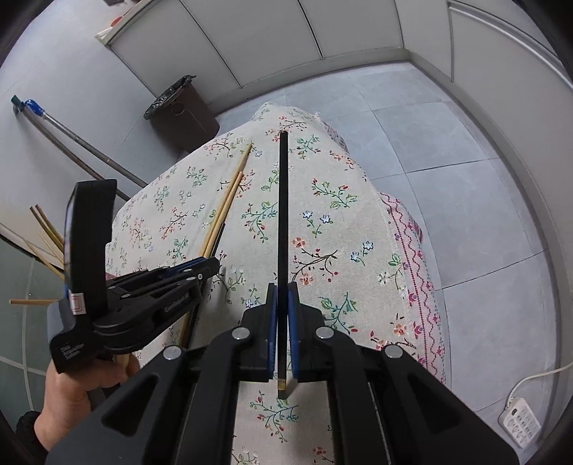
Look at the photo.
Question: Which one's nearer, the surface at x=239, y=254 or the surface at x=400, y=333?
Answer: The surface at x=400, y=333 is the nearer one.

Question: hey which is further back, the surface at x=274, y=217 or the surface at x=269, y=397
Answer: It would be the surface at x=274, y=217.

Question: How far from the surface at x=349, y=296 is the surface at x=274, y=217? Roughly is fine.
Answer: It's about 11 centimeters.

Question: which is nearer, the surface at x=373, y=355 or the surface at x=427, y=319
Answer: The surface at x=373, y=355, it seems.

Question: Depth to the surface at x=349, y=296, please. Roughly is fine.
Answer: About 17 centimeters from the camera.

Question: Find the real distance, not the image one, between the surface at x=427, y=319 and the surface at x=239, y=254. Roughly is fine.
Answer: 19 centimeters

